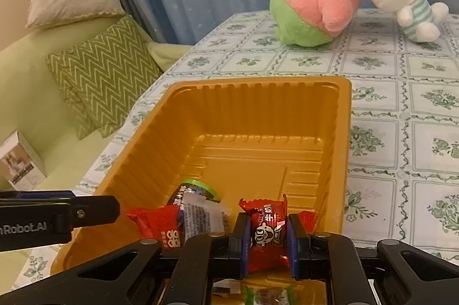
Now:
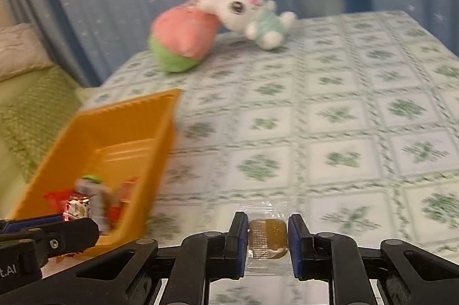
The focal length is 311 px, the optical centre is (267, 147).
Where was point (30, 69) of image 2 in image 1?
[98, 16]
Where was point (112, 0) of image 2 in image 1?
out of view
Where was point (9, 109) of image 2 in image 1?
[69, 57]
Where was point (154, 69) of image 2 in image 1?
[268, 36]
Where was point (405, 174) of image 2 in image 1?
out of view
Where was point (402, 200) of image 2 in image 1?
out of view
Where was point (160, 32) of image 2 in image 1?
out of view
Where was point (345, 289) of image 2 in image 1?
on the gripper
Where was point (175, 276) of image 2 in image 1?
on the gripper
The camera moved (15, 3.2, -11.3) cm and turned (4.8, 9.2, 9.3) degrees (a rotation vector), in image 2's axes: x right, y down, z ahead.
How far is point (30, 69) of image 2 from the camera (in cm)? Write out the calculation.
In image 1: (98, 16)
Lens distortion: too large to triangulate
Depth by eye ≈ 109.2 cm
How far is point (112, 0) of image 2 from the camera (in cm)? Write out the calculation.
In image 1: out of view, so can't triangulate
Depth by eye ≈ 101.6 cm
